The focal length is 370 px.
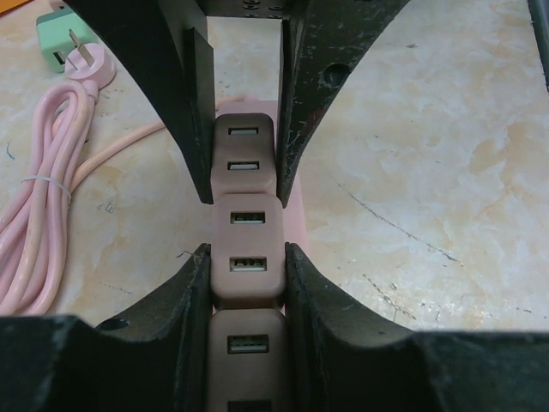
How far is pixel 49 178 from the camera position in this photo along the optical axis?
23.1 centimetres

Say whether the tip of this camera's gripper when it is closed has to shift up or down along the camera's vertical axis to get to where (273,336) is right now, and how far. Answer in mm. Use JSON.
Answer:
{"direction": "down", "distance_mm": 20}

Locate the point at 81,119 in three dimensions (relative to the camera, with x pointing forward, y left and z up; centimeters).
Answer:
(25.6, 13.9, 6.2)

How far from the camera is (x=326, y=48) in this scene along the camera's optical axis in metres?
0.09

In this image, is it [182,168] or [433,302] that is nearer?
[433,302]

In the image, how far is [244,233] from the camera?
128mm

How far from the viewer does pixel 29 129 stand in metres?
0.27

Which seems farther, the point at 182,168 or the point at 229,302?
the point at 182,168

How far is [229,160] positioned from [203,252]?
3.7cm

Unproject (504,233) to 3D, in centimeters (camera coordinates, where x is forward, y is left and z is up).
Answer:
(20.5, -12.3, -1.5)

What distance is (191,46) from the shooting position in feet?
0.36

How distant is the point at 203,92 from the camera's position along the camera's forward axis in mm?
129

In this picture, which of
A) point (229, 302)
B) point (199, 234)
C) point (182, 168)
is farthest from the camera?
point (182, 168)

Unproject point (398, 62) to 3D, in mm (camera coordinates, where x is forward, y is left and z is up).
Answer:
(276, -90, 105)

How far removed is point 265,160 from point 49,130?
0.673ft

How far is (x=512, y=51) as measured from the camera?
27.5 centimetres

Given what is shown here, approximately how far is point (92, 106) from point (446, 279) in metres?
0.26

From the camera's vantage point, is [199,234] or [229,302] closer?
[229,302]

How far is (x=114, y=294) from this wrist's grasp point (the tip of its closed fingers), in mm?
97

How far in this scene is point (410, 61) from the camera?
276 millimetres

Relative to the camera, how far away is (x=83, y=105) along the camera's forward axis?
0.26 metres

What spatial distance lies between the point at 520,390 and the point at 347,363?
32 mm

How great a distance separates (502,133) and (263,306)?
202 millimetres

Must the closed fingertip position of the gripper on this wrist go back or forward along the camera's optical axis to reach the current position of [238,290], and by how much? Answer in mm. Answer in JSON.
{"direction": "back", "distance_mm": 30}

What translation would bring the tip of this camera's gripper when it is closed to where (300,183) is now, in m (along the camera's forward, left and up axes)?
(0.079, -0.026, 0.033)

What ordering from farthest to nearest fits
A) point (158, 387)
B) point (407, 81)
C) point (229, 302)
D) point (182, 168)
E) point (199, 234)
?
point (407, 81) > point (182, 168) > point (199, 234) > point (229, 302) > point (158, 387)

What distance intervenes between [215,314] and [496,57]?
10.80 inches
